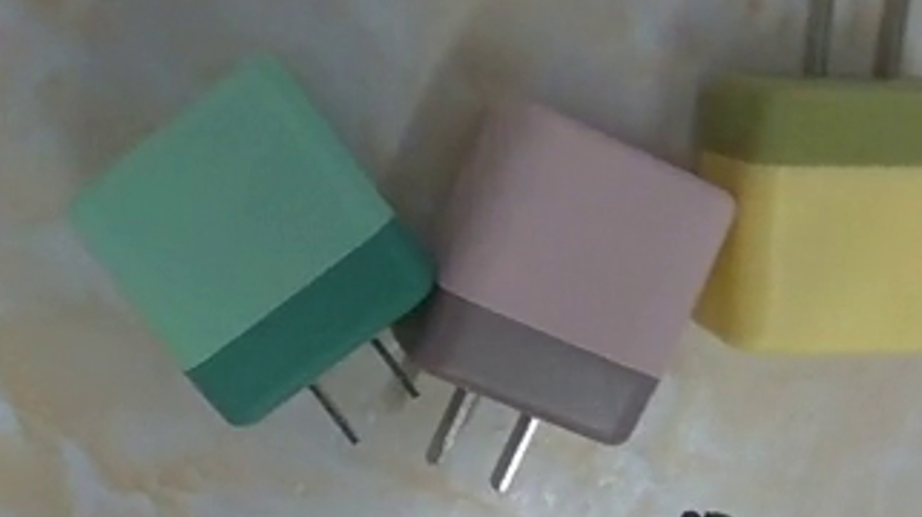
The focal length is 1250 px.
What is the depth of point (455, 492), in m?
0.233
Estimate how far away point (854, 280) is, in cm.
20.2
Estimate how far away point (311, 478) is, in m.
0.229
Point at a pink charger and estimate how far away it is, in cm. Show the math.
Pixel: (581, 228)
Opposite edges: (441, 264), (667, 364)
Apparent span = √((667 - 441)² + (364 - 264)²) = 247 px
Real span ≈ 4.0 cm
Distance = focal length × real span / apparent span = 1250 × 4.0 / 247 = 20.2 cm
